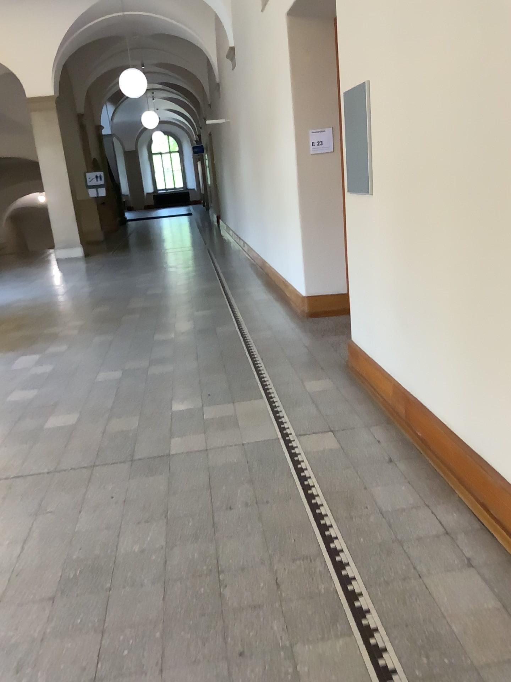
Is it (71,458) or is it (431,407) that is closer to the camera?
(431,407)

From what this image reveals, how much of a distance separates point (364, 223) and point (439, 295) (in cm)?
105

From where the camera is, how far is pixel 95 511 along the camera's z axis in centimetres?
257

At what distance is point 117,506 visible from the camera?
260 cm

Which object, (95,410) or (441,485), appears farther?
(95,410)

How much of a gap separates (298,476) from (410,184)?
4.83 ft

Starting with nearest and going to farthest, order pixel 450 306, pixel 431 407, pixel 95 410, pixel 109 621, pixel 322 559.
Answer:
1. pixel 109 621
2. pixel 322 559
3. pixel 450 306
4. pixel 431 407
5. pixel 95 410

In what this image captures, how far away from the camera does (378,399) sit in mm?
3398

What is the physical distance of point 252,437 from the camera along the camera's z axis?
318 cm

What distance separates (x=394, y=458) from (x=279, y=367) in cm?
154

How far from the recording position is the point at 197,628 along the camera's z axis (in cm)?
186

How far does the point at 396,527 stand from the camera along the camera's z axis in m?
2.27

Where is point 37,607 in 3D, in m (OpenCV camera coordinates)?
(-0.77, 0.97, 2.02)

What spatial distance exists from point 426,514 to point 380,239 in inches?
59.4

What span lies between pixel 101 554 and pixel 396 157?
2.23 metres

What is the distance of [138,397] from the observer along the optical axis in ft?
12.9

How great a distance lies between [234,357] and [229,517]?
2193 millimetres

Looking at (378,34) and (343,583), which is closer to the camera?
(343,583)

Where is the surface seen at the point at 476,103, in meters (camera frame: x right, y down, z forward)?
(0.77, -0.80, 1.98)

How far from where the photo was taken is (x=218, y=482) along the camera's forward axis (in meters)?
2.73

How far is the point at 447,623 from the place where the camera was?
69.9 inches

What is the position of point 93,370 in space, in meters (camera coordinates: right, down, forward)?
(-1.30, 0.30, 4.56)

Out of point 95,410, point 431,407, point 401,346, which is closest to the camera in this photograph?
point 431,407
